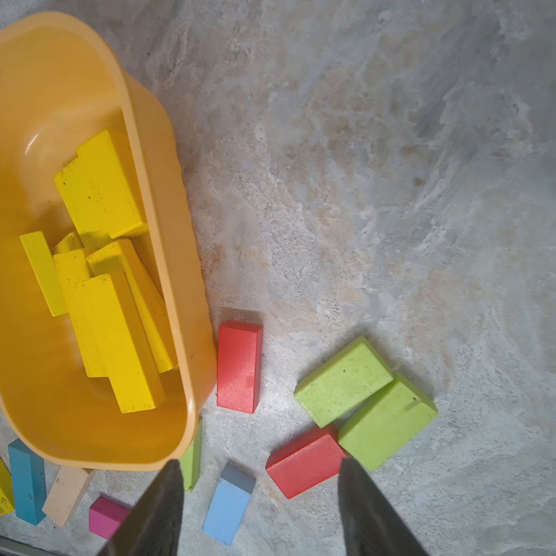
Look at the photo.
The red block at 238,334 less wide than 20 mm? No
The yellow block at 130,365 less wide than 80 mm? Yes
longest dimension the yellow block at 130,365 The physical length of the yellow block at 130,365 comes to roughly 90 mm.
